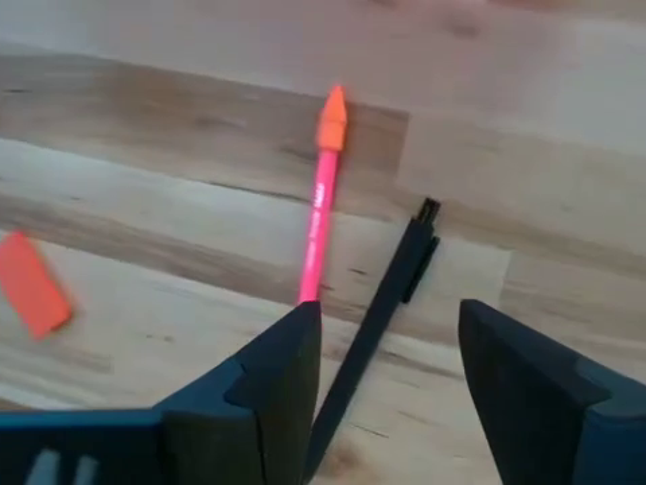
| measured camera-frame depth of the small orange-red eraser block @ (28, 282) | 0.224 metres |
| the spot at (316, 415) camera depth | 0.193 metres |
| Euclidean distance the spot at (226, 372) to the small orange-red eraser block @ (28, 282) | 0.201 metres |
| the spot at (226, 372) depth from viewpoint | 0.069 metres |
